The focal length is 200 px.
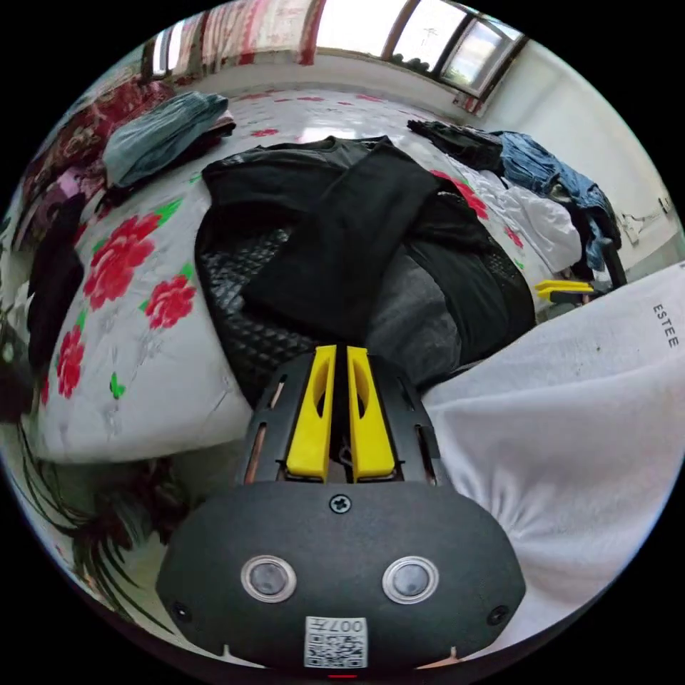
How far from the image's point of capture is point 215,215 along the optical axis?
0.652 feet

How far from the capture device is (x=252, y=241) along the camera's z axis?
22.1 centimetres

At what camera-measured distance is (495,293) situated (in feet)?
0.923

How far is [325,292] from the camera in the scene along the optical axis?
211 millimetres

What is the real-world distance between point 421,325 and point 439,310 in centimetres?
3.7

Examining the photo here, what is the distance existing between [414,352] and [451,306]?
9.1cm

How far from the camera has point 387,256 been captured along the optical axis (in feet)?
0.790

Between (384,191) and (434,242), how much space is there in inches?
4.86

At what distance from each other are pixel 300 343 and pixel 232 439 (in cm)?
12.5

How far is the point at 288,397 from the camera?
85 mm

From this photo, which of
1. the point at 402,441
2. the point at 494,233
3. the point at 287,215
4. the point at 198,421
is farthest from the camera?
the point at 494,233

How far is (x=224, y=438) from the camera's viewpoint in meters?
0.174

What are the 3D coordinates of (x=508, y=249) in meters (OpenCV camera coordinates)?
(0.401, -0.243, 0.358)

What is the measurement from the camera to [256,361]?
178 millimetres

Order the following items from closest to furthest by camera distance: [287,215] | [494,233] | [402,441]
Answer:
[402,441] → [287,215] → [494,233]

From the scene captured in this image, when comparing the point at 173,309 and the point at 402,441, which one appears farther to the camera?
the point at 173,309

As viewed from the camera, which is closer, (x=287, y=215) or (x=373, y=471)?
(x=373, y=471)

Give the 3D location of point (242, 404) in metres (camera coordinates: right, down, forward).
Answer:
(-0.102, 0.055, 0.178)

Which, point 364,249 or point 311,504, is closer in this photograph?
point 311,504

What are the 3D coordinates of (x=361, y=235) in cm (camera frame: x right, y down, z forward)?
(2.1, -15.0, 24.3)

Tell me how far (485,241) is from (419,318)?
0.266 metres

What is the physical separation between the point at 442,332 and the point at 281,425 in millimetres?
219

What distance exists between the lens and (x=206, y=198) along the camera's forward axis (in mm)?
233
